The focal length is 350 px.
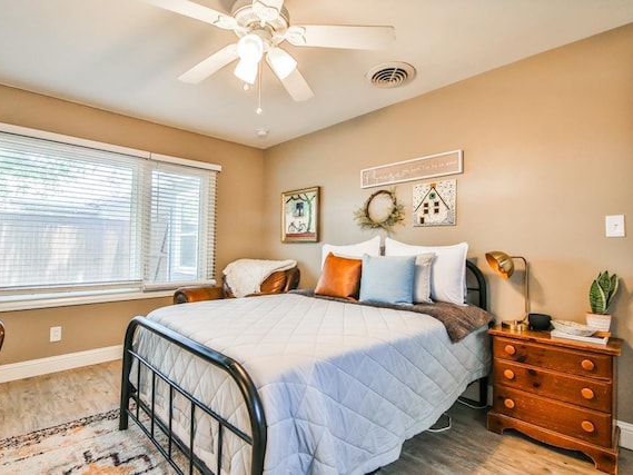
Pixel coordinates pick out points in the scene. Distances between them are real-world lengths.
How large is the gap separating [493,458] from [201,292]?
2597 millimetres

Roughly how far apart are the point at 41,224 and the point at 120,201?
666mm

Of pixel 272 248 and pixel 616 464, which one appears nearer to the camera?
pixel 616 464

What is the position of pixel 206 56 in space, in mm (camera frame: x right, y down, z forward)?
(-759, -1246, 2386)

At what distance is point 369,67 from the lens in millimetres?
2506

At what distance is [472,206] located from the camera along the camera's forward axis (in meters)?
2.66

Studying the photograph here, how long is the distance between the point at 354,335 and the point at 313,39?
4.76 ft

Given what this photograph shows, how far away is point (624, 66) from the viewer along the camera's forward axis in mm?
2074

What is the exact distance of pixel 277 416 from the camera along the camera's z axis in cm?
111

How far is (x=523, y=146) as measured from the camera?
2.42m

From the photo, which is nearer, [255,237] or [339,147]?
[339,147]

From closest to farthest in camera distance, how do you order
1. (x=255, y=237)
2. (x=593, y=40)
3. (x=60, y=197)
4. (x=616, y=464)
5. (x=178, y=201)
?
(x=616, y=464)
(x=593, y=40)
(x=60, y=197)
(x=178, y=201)
(x=255, y=237)

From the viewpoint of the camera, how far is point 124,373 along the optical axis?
204 cm

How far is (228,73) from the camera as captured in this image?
8.64 ft

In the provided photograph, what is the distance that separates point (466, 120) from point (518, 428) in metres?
2.10

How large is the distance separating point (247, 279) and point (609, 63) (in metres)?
3.28

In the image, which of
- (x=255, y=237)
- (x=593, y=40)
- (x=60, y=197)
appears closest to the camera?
(x=593, y=40)

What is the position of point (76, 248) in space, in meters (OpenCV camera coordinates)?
(-2.18, 0.10, 3.11)

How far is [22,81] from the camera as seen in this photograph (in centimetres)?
271

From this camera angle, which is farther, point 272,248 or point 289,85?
point 272,248

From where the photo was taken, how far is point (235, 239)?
169 inches

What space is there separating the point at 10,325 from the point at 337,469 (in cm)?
302

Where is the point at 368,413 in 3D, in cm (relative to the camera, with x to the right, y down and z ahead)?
(21, 71, 141)
